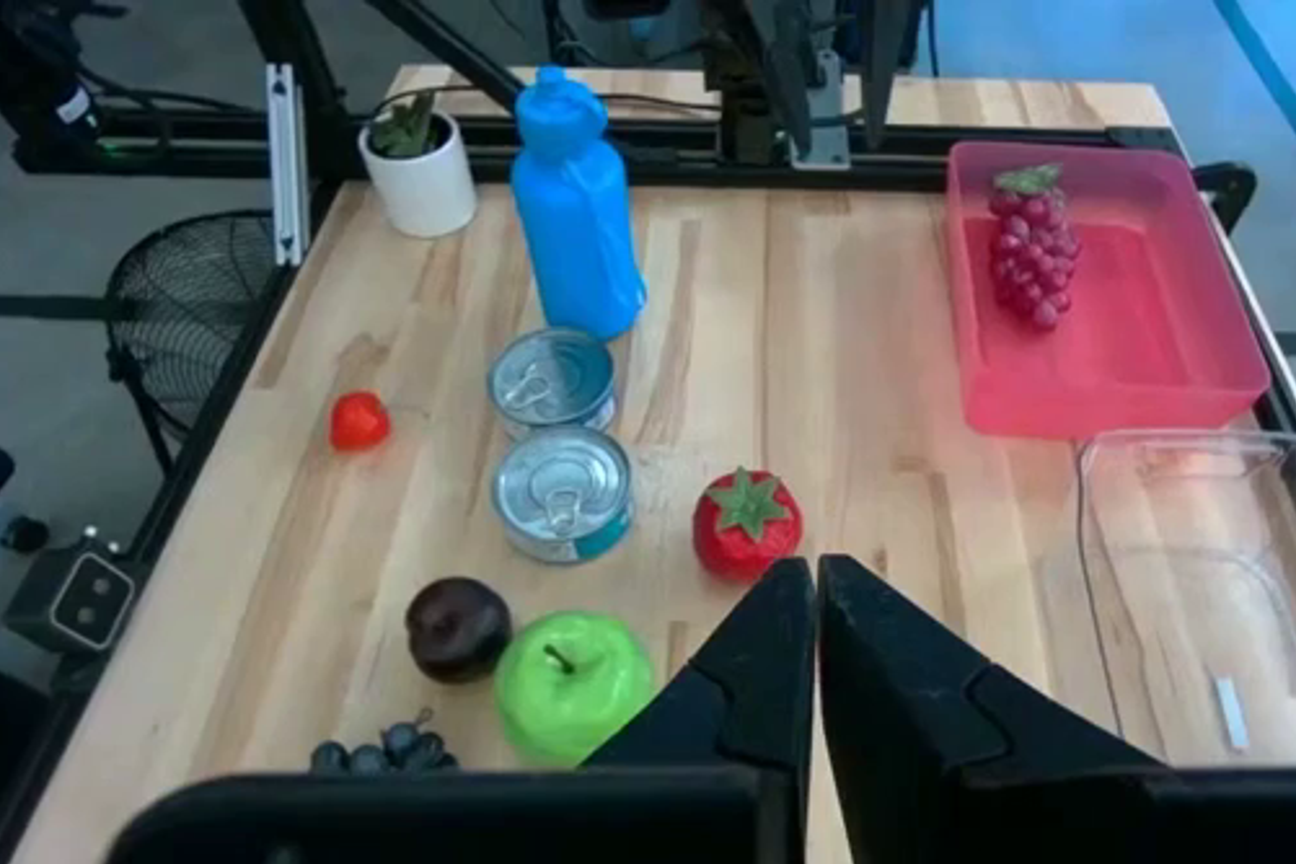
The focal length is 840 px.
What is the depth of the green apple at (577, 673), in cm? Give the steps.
True span ≈ 7.4 cm
Opposite edges: (507, 734), (627, 631)
Span in the image = √((627 - 507)² + (734 - 631)²) = 158 px
Distance = focal length · true span / span in the image = 840 · 7.4 / 158 = 39.3 cm
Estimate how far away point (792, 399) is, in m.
0.60
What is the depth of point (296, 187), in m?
0.67
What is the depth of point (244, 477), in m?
0.55
